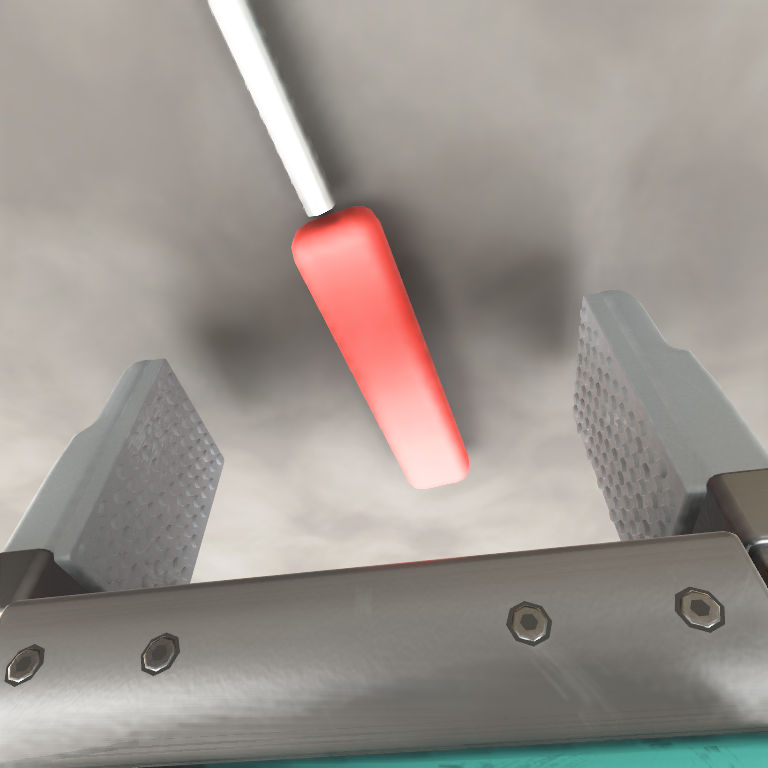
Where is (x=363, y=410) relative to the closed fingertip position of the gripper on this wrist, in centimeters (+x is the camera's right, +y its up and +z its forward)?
(-0.5, -0.7, 2.6)

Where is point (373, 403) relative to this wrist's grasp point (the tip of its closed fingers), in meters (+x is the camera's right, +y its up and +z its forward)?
(-0.002, -0.004, 0.007)

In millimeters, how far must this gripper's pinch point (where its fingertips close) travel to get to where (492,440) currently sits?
53

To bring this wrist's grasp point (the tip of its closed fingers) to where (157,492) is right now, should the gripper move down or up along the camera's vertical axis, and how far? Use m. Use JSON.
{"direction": "down", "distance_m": 0.022}

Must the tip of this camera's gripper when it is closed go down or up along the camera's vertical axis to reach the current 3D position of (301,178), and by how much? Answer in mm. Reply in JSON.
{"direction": "up", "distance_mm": 40}

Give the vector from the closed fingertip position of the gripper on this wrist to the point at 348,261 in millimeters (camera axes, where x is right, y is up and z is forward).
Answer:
(-6, 26, -21)

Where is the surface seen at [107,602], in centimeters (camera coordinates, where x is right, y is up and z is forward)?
(-3.6, -2.9, 7.0)

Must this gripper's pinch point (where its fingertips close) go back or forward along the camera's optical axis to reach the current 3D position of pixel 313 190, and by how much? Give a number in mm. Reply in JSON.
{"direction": "back", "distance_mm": 28}

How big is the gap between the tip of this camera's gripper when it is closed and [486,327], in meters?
0.03

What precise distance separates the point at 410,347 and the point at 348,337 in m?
0.01

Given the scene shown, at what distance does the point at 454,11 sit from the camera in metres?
0.09

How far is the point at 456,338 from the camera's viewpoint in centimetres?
14.0

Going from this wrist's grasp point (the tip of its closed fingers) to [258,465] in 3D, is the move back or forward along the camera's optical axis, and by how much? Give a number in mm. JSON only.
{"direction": "forward", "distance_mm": 43}

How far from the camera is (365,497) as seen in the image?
186 millimetres

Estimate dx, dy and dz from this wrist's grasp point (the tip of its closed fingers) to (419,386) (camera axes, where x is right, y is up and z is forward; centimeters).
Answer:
(1.0, 0.0, 0.3)

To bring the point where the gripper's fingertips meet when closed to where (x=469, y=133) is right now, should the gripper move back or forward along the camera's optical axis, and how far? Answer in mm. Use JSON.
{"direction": "back", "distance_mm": 25}

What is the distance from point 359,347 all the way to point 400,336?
10 millimetres

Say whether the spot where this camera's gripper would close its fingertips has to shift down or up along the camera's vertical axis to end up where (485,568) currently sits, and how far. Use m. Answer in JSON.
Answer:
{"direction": "down", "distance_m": 0.021}

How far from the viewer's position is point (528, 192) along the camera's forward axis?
0.11 m

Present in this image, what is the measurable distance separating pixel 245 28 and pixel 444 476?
119mm
